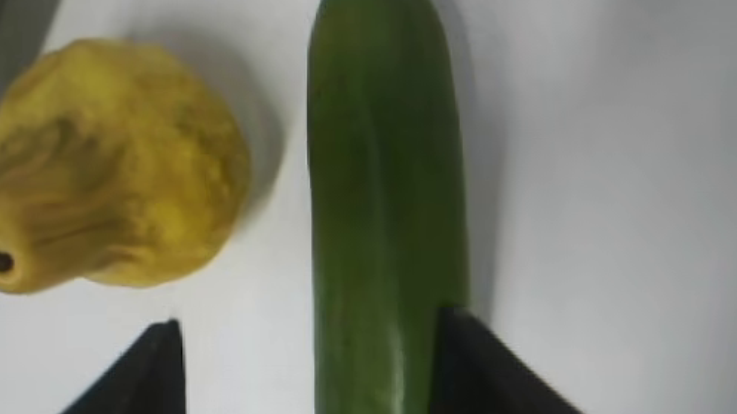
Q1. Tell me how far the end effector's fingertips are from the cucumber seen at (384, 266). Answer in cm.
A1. roughly 6.5 centimeters

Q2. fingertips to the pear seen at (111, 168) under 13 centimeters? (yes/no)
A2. yes

